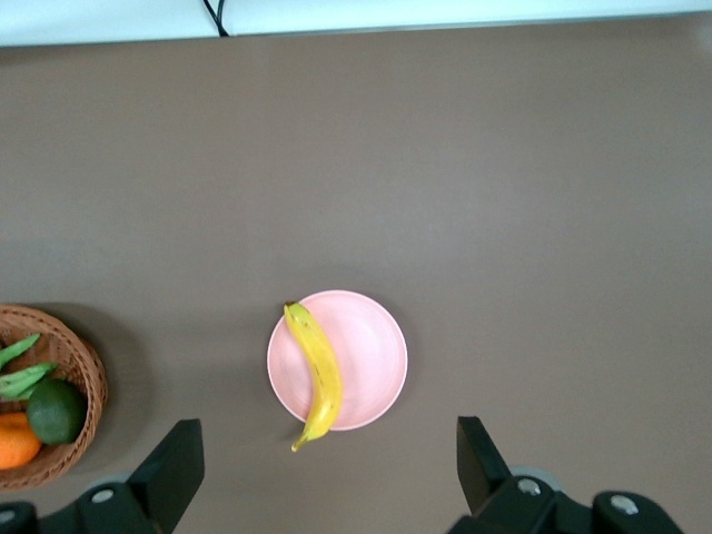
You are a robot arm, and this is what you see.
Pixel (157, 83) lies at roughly 24.4in from the camera.
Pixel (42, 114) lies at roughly 24.4in from the camera.
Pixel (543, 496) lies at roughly 3.9in from the camera.
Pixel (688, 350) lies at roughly 24.8in from the camera.
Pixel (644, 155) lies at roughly 24.5in from the camera.
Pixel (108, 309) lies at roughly 24.6in from the camera.
